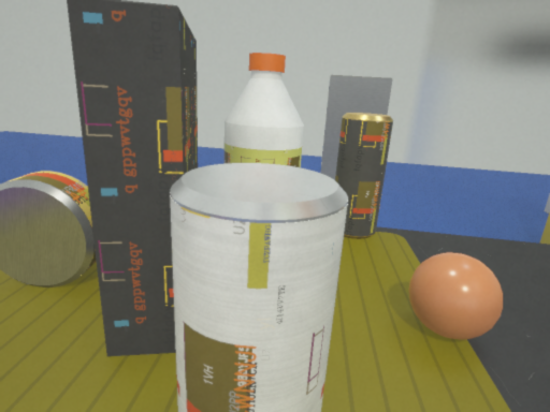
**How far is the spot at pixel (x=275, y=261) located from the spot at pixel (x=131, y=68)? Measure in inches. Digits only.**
4.5

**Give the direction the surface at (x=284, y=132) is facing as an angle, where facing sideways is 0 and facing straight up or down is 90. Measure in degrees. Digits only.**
2

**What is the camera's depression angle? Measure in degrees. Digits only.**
18

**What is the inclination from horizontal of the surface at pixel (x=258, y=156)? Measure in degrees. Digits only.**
90

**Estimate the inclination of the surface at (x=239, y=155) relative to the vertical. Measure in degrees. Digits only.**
0

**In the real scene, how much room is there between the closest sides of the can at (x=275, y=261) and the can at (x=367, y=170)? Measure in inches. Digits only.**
8.5

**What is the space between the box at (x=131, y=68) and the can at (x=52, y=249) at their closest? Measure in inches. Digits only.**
0.8

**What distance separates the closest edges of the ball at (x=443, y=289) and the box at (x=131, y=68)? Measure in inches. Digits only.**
5.8

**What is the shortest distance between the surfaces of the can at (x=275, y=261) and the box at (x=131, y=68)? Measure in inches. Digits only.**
1.1

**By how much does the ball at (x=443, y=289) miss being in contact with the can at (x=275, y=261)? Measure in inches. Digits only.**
3.7

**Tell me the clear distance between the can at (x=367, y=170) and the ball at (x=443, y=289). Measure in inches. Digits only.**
4.9

